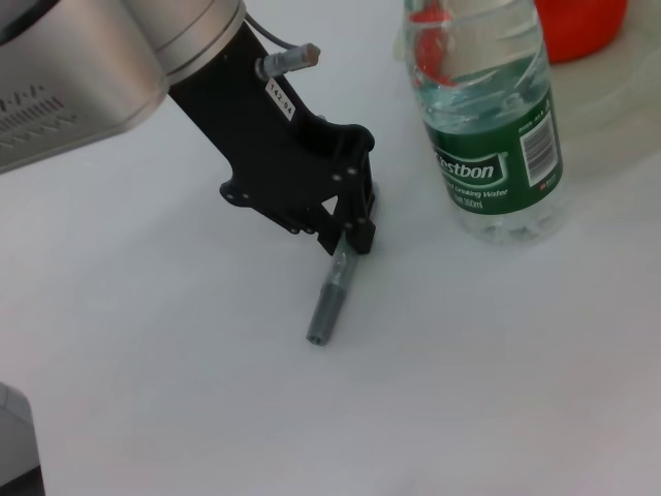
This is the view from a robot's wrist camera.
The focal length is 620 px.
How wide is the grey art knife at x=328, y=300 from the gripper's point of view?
0.5 inches
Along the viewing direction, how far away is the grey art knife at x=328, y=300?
12.8 inches
